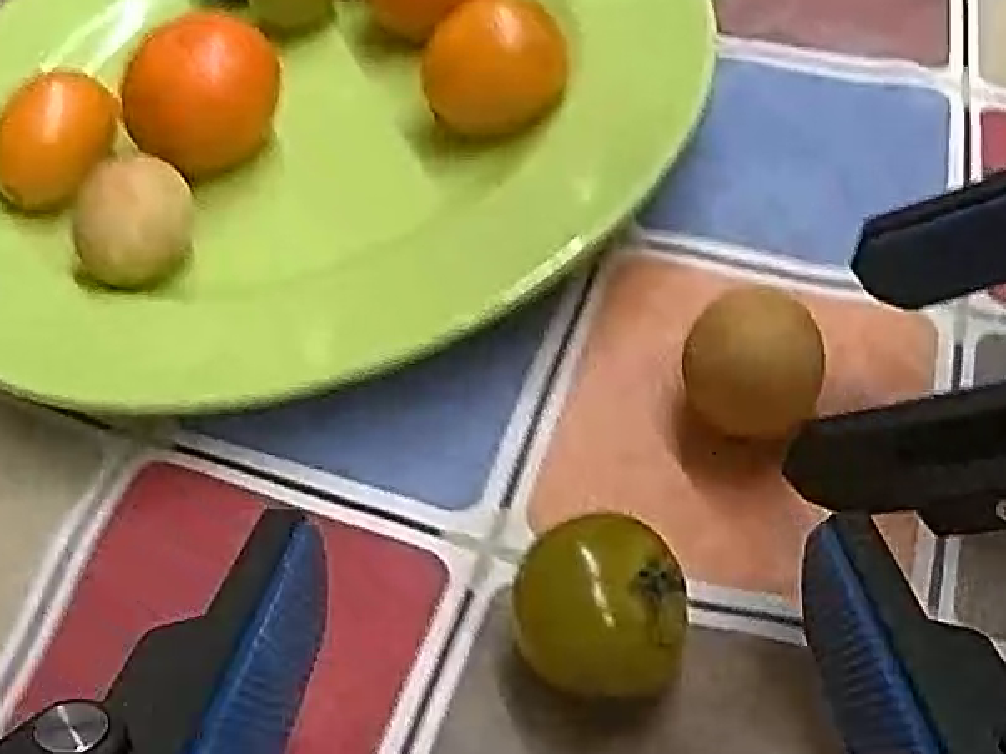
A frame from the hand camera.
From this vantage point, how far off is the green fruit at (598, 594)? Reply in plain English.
The camera sees the green fruit at (598, 594) at a depth of 5.6 inches.
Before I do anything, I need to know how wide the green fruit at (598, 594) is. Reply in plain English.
The green fruit at (598, 594) is approximately 1.0 inches in width.
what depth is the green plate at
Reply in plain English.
In this image, the depth of the green plate is roughly 8.7 inches.
